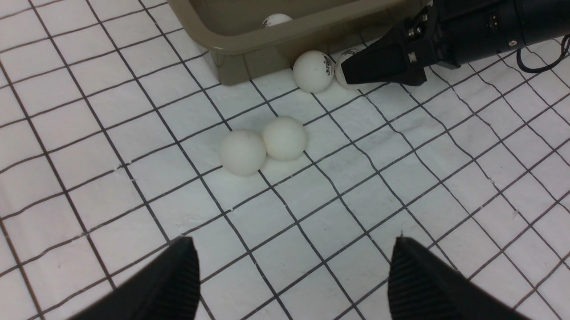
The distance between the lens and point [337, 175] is 365 millimetres.
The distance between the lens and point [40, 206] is 309 millimetres.
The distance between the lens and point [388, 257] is 337 millimetres.
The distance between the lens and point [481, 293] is 84 millimetres.
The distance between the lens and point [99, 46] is 388 millimetres.
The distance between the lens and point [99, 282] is 291 millimetres.
